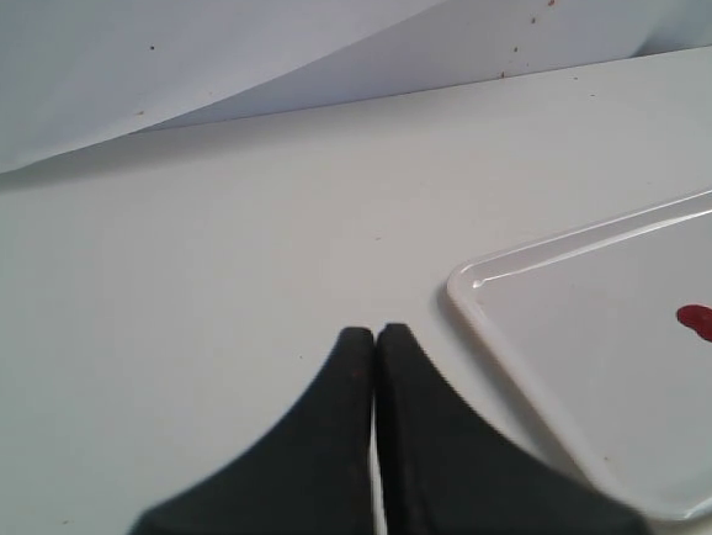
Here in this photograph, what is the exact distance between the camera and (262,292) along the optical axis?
0.424 m

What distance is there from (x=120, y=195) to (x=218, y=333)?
0.741 ft

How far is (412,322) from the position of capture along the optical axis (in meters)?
0.387

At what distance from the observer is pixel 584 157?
525 millimetres

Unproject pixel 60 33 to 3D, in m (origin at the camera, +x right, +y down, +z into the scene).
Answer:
(-0.254, -0.202, 0.523)

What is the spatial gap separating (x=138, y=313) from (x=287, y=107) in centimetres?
32.0

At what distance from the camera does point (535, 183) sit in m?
0.500

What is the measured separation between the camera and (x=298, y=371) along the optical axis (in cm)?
36.3

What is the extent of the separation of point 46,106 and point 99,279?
8.33 inches

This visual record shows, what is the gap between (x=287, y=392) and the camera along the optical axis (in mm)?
352

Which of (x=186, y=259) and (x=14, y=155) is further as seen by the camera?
(x=14, y=155)

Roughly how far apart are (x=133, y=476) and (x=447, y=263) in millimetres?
235

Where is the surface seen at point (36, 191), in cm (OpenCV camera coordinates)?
(-29.8, -7.1, 57.4)

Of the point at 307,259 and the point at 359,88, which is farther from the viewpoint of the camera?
the point at 359,88

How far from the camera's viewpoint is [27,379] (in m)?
0.384

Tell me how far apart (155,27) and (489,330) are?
1.313ft

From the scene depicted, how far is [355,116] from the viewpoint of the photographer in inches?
25.18

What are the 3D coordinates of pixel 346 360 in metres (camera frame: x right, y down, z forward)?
(-0.002, 0.016, 0.107)

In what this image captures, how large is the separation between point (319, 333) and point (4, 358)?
0.665ft

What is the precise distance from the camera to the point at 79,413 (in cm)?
35.8

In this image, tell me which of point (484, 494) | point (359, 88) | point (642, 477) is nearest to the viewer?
point (484, 494)

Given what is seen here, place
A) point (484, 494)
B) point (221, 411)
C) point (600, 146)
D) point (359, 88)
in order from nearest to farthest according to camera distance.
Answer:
point (484, 494) → point (221, 411) → point (600, 146) → point (359, 88)
